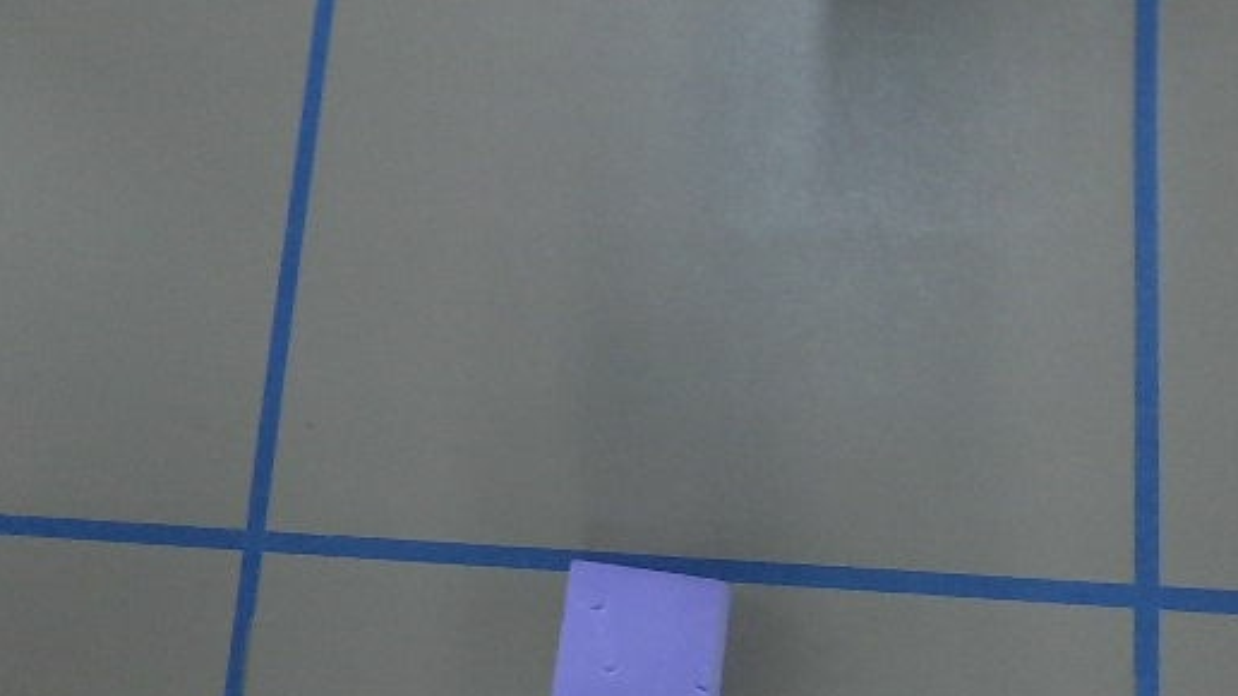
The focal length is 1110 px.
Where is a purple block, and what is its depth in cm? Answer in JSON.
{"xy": [644, 634], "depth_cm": 43.5}
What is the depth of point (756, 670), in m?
0.486
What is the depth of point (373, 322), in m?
0.539
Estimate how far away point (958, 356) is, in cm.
49.8
